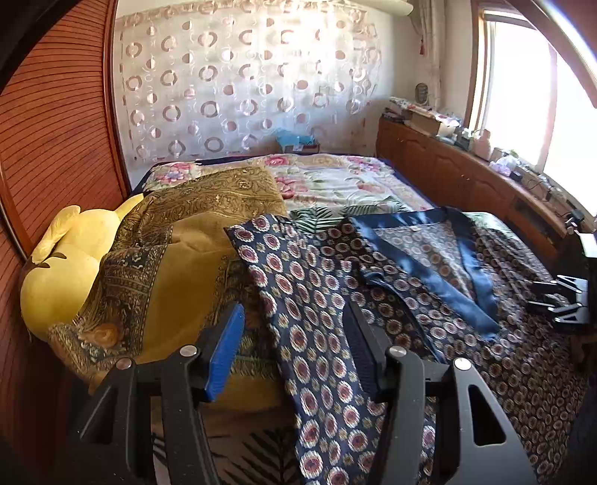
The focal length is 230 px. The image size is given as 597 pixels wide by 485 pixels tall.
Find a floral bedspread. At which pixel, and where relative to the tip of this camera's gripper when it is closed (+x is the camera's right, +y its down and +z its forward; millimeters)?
[336, 179], offset (219, -392, 981)

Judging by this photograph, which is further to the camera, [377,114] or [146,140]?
[377,114]

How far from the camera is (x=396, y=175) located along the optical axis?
50.02 inches

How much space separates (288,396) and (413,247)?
26.3 cm

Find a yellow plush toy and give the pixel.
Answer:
[63, 261]

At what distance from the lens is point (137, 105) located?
1262mm

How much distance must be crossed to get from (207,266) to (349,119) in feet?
7.016

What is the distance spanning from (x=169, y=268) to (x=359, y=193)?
38.71 inches

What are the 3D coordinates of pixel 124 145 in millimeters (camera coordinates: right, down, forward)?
(-1440, -899, 1430)

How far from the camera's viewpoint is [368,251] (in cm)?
26.2

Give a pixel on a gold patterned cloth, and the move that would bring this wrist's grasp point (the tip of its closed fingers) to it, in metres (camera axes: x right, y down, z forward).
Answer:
[179, 254], offset (-0.094, -0.032, 0.045)

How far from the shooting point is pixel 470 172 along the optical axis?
113.7 cm

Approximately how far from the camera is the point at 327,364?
14.3 cm

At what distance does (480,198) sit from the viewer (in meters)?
1.100

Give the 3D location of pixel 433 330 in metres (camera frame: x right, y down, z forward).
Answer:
(0.139, 0.079, 0.187)

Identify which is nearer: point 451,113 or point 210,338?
point 210,338

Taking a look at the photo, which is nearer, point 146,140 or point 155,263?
point 155,263

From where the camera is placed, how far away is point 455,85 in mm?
1241

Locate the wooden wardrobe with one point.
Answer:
(49, 131)

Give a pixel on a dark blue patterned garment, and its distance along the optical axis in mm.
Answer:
(410, 299), 219 mm

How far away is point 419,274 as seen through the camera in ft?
0.801

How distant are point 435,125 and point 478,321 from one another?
177.4 centimetres
